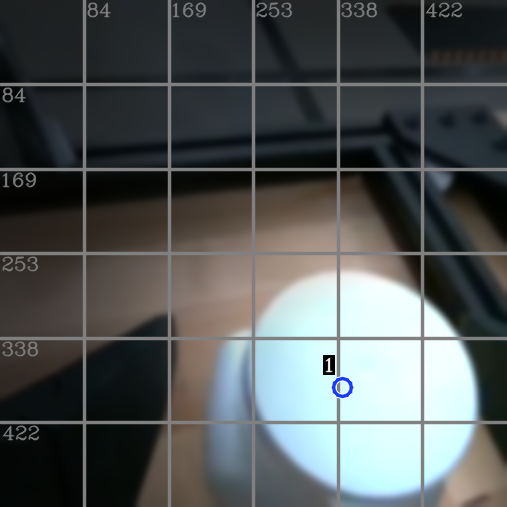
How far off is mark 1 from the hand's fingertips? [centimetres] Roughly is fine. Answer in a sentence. I estimate 4 cm.
